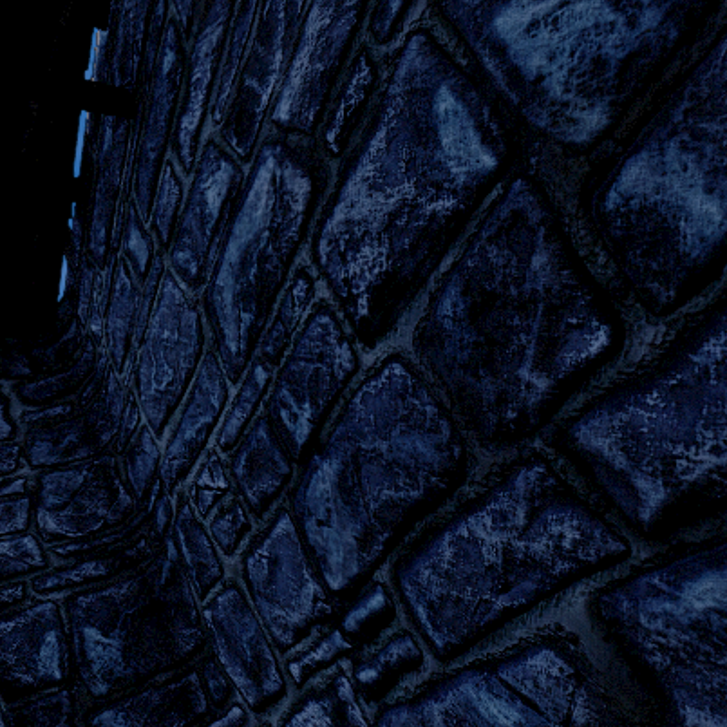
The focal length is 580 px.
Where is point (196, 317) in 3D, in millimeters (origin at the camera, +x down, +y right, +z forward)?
(-261, -1002, 3454)

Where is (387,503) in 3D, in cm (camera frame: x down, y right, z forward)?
(57, 10, 230)

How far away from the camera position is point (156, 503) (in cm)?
427

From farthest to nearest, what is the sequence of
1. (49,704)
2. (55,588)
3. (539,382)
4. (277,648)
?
(55,588), (49,704), (277,648), (539,382)

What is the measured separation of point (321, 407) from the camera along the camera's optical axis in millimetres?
2589

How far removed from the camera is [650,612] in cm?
154

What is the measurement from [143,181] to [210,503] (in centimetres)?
212

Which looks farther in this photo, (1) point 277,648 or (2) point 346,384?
(1) point 277,648

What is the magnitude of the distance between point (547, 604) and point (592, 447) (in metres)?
0.54

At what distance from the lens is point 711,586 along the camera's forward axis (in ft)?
4.71

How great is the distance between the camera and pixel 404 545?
2239 millimetres

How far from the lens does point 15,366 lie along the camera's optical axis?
5249mm

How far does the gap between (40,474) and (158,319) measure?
6.44 feet

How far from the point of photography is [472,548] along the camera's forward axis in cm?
198

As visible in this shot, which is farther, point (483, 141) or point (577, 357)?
point (483, 141)

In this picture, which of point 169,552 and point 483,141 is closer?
point 483,141

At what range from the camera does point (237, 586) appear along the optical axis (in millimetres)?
3357

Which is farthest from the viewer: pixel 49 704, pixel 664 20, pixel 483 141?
pixel 49 704

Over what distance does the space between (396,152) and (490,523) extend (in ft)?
4.33

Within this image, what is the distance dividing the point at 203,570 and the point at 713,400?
10.7ft

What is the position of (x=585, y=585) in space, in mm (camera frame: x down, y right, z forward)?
(657, 650, 1680)

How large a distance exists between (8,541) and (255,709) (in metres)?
2.36

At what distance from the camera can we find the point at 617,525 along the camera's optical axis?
1.60 m
